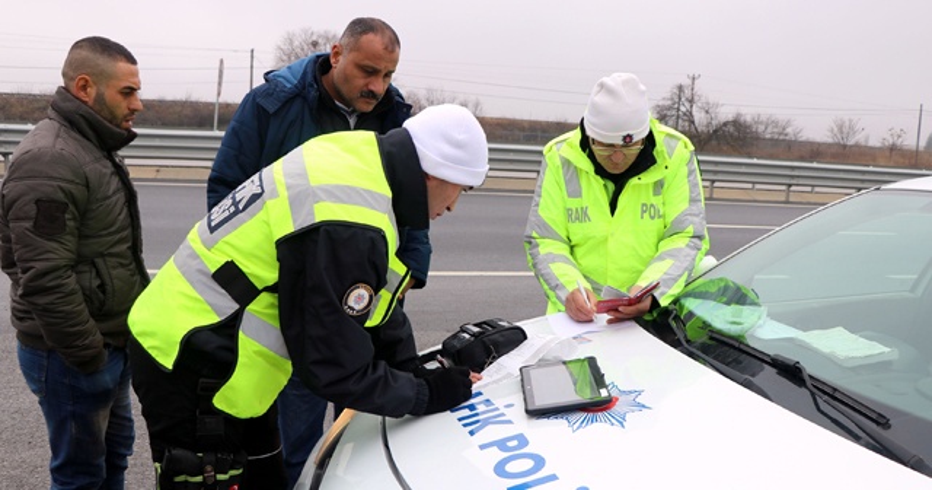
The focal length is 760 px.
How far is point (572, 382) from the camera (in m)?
1.85
